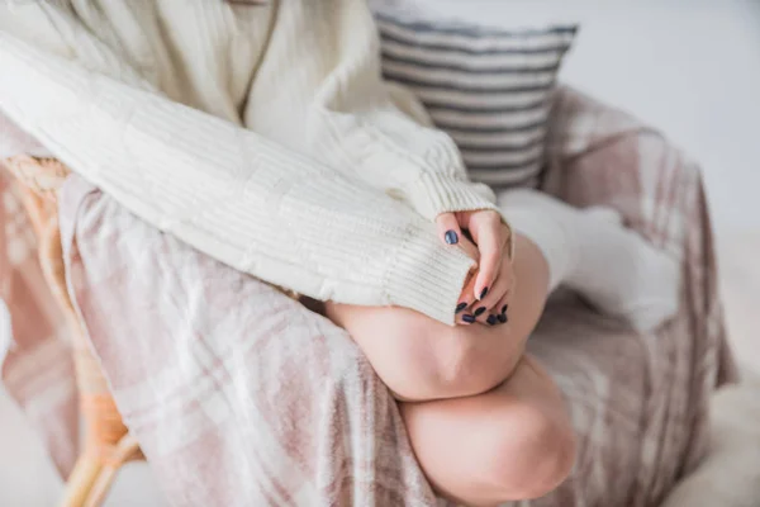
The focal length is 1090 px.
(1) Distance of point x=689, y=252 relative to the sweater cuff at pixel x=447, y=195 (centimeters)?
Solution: 54.6 centimeters.
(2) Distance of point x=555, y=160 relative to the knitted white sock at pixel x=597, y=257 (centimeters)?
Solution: 27.8 centimeters.
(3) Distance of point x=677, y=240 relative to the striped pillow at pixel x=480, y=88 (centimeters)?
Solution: 35.0 centimeters.
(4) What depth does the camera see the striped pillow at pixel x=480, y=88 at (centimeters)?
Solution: 153.6 centimeters.
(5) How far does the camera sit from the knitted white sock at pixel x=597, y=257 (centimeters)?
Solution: 142.3 centimeters.
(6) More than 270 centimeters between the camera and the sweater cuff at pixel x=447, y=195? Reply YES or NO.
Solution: NO.
